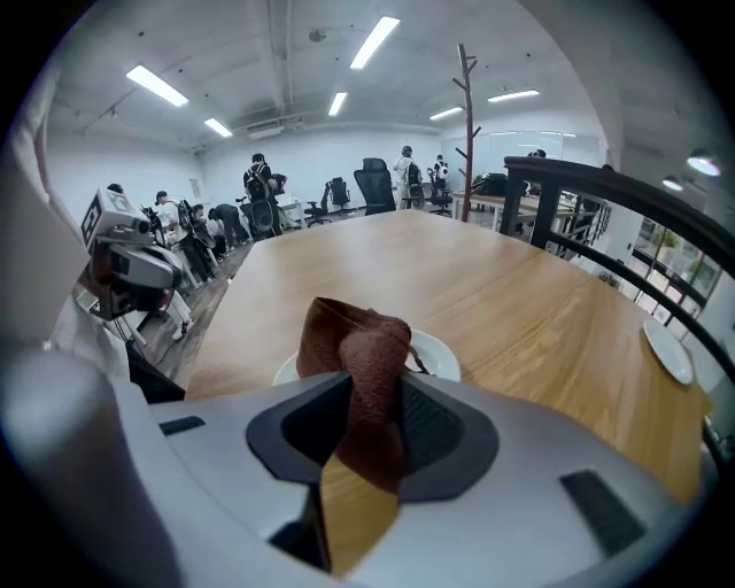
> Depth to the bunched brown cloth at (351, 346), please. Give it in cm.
It's about 10.4 centimetres away.
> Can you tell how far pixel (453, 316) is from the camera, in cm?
The depth is 22.2 centimetres.
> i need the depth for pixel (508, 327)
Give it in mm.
Its depth is about 190 millimetres.
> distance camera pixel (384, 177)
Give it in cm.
Somewhere near 185.6 centimetres.
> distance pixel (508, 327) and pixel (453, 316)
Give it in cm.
Looks like 7.7 centimetres.
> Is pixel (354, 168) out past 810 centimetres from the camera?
Nope.
